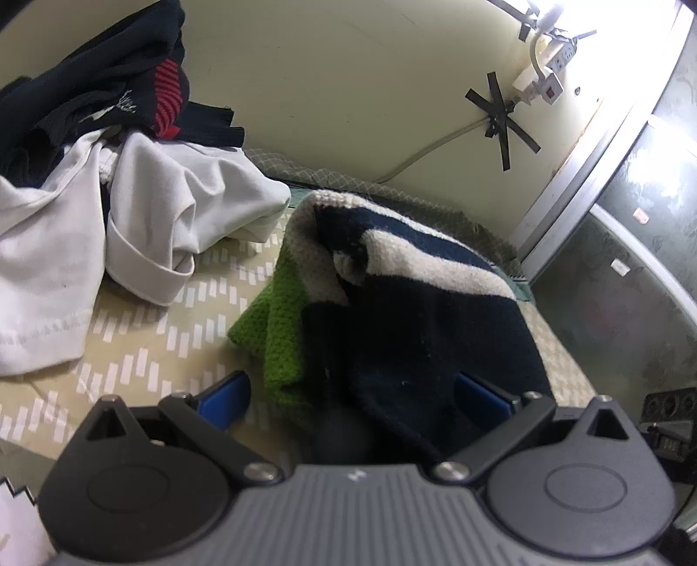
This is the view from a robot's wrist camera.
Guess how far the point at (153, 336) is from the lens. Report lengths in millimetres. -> The camera is 144 mm from the point at (153, 336).
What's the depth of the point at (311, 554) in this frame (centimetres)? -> It's about 4.0 cm away.
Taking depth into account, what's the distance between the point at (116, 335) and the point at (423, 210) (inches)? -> Somewhere around 19.6 in.
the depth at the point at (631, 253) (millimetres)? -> Its depth is about 476 mm.
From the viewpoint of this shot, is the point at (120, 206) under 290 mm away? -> Yes.
